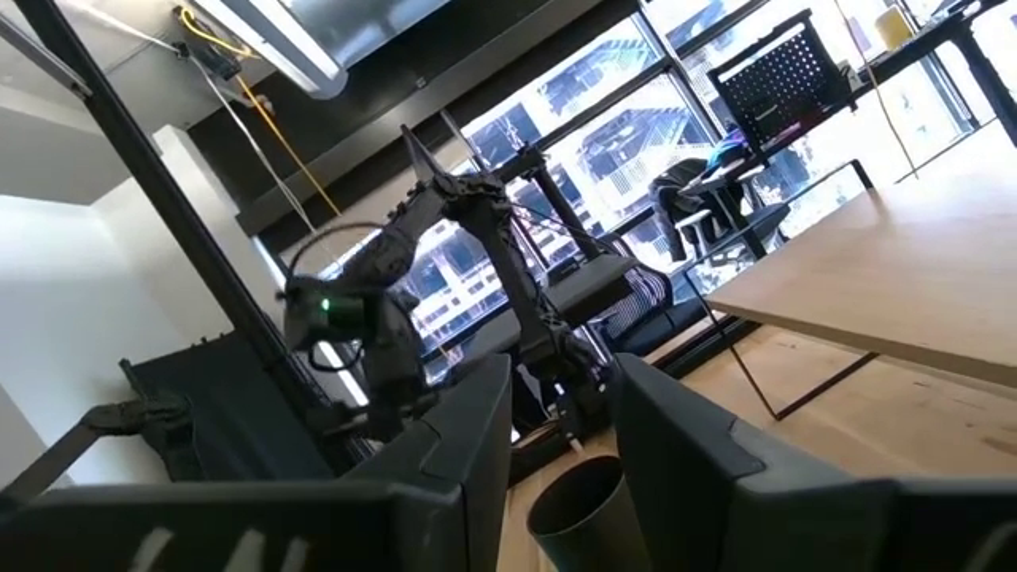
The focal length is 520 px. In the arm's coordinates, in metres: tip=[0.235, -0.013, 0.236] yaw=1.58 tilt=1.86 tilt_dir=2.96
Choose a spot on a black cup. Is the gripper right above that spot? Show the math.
Black cup: pixel (598, 548)
Going straight down, the gripper lands: below the picture
Error right in the picture: about -0.044 m
Error up in the picture: about 0.195 m
Picture right, in the arm's axes = (cos(yaw), sin(yaw)) = (cos(1.58), sin(1.58)) = (-0.009, 1.000)
Picture up, in the arm's axes = (-sin(yaw), cos(yaw)) = (-1.000, -0.009)
Move = error right * picture right + error up * picture up = -0.044 * (-0.009, 1.000) + 0.195 * (-1.000, -0.009) = (-0.195, -0.046) m
Target = tip + move = (0.235, -0.013) + (-0.195, -0.046) = (0.040, -0.059) m
Distance to move = sqrt((-0.195)^2 + (-0.046)^2) = 0.200 m
Lined up (within 0.02 m)? 0.200 >= 0.02, so no
